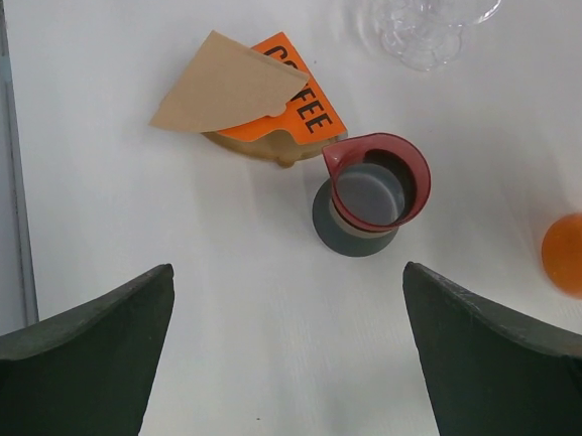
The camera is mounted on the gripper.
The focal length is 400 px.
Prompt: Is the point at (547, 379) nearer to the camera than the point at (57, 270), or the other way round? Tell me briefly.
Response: It looks like the point at (547, 379) is nearer.

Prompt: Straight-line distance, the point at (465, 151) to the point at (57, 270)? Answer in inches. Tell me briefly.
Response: It's about 17.5 inches.

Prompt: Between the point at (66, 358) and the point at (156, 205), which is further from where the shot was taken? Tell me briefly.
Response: I'd go with the point at (156, 205).

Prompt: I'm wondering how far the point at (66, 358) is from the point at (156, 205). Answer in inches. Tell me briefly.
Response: It's about 13.8 inches.

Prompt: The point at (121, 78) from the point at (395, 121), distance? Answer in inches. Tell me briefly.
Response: Around 12.2 inches.

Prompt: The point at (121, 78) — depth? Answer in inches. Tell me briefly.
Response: Depth: 17.4 inches.

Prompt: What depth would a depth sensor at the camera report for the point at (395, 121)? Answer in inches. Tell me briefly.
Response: The point at (395, 121) sits about 16.9 inches away.

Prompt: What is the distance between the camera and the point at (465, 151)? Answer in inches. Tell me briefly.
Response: I'd estimate 16.6 inches.

